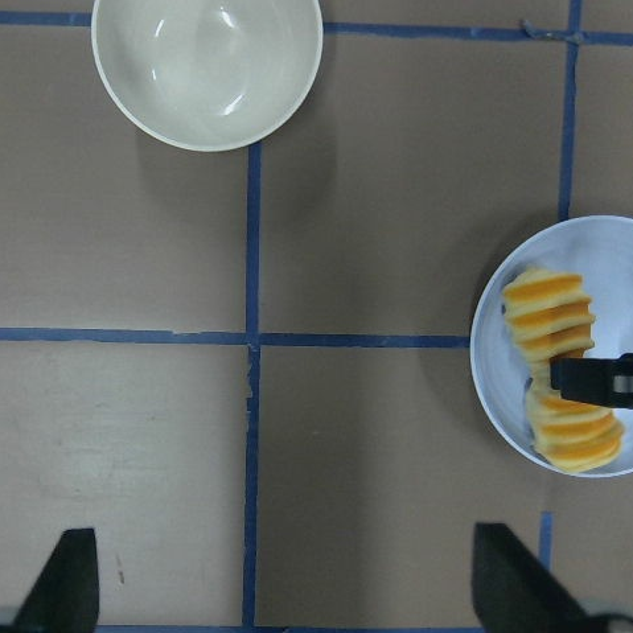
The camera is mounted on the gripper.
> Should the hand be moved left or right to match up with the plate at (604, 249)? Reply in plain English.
With the gripper as reference, the plate at (604, 249) sits to the right.
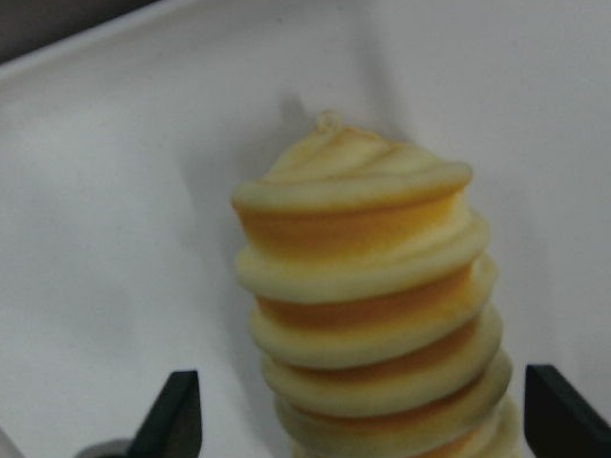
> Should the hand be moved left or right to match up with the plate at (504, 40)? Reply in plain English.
With the gripper as reference, the plate at (504, 40) sits to the right.
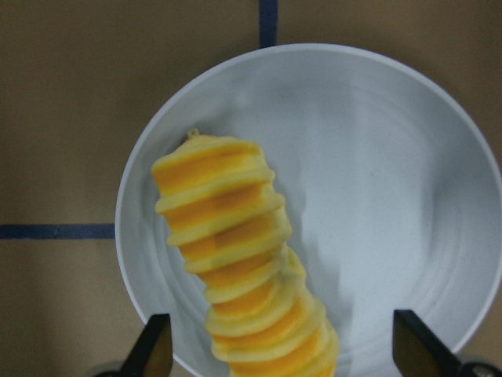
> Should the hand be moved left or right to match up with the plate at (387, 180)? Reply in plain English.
With the gripper as reference, the plate at (387, 180) sits to the right.
